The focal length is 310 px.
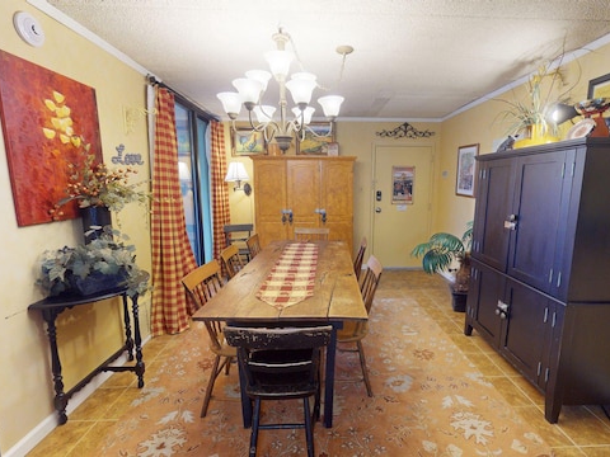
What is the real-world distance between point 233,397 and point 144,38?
99.8 inches

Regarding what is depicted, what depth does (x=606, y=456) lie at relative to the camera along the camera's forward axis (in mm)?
1504

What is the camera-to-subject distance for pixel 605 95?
1944 millimetres

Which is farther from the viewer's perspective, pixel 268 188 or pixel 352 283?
pixel 268 188

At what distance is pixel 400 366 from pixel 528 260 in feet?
3.99

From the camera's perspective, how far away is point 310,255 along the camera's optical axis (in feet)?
9.17

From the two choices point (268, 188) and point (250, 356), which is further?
point (268, 188)

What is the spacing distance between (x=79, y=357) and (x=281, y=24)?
8.31 feet

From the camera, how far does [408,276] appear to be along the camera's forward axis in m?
4.66

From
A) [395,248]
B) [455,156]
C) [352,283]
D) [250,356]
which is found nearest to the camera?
[250,356]

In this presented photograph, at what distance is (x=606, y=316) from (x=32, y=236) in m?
3.25

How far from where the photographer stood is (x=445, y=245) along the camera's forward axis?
336 centimetres

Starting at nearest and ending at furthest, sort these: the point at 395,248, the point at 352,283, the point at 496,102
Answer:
1. the point at 352,283
2. the point at 496,102
3. the point at 395,248

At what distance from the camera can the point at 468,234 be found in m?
3.28

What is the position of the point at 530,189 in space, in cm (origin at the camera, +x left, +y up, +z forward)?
(-150, 26, 192)

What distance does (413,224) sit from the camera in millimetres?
4954

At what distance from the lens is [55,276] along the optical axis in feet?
5.88

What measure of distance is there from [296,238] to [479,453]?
312 cm

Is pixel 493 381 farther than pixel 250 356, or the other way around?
pixel 493 381

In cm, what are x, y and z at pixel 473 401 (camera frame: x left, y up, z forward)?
(-112, -114, 195)

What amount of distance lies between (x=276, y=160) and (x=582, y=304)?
11.9ft

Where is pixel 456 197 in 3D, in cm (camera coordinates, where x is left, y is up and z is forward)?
(-213, 43, 415)

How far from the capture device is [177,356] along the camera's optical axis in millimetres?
2696
